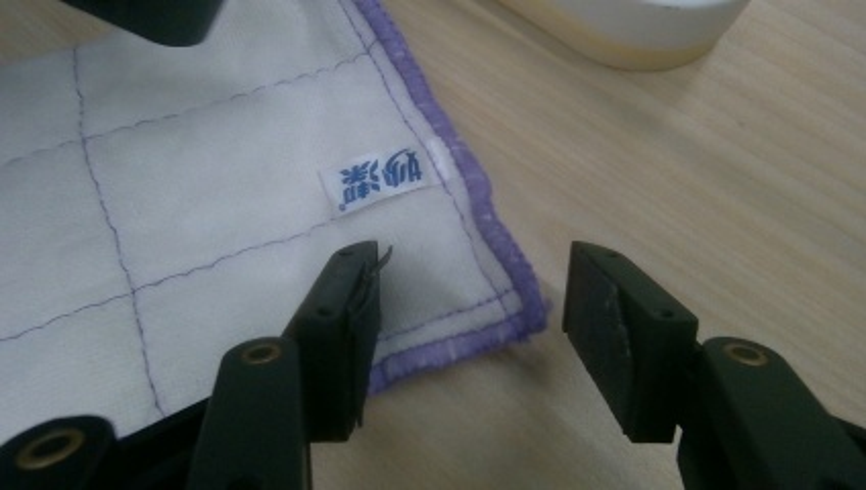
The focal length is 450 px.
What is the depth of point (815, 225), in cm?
12.6
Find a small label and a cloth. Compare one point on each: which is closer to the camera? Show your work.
Small label: pixel (374, 178), depth ~ 11.3 cm
Cloth: pixel (215, 158), depth ~ 13.4 cm
Depths: 11.3 < 13.4
Closer to the camera: small label
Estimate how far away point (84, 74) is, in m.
0.15
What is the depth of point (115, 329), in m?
0.12
